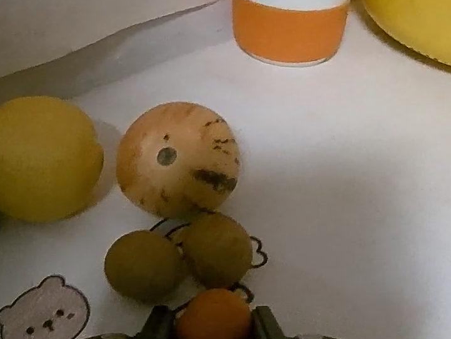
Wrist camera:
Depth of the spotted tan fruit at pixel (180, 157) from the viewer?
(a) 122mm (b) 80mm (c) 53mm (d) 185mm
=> (d) 185mm
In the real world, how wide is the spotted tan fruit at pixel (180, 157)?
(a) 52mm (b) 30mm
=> (a) 52mm
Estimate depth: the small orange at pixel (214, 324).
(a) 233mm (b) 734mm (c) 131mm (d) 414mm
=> (c) 131mm
